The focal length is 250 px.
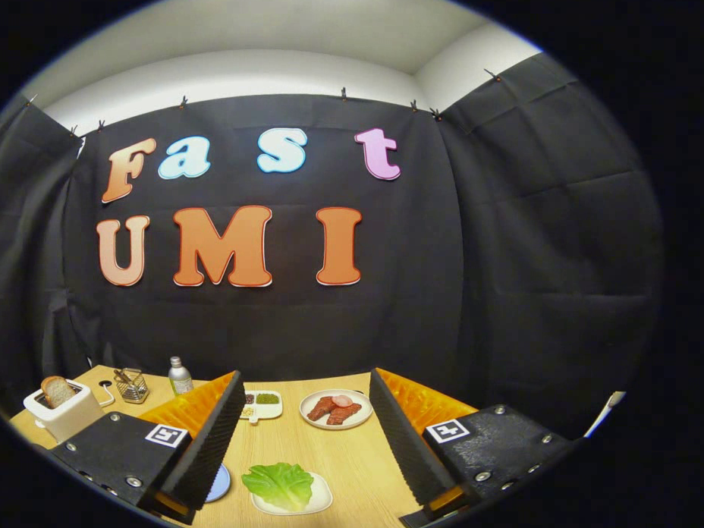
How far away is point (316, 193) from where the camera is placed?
0.845m

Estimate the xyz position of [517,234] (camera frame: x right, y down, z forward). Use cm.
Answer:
(61.4, -12.5, 76.1)

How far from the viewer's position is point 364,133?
0.909 meters

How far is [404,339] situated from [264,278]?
0.598 meters

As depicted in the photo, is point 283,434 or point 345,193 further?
point 345,193

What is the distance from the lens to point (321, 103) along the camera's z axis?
865 mm

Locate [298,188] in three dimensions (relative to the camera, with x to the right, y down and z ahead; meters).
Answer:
(-0.180, -0.308, 0.827)

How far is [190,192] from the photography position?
72.4 centimetres

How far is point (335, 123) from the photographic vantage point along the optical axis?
2.879 feet

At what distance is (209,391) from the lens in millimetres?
98

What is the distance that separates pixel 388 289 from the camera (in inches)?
35.96

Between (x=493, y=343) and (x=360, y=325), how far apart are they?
0.545 m

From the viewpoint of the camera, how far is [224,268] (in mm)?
755

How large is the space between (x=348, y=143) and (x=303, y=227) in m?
0.443

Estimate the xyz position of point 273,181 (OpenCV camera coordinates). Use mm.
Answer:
(-265, -337, 803)

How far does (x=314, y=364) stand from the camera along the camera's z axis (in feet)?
2.767

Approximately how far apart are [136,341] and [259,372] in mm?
539

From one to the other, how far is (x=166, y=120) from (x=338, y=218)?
0.945 meters

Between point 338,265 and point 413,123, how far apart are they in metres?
0.858

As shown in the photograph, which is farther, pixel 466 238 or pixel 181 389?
pixel 466 238

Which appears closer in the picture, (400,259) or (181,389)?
(181,389)
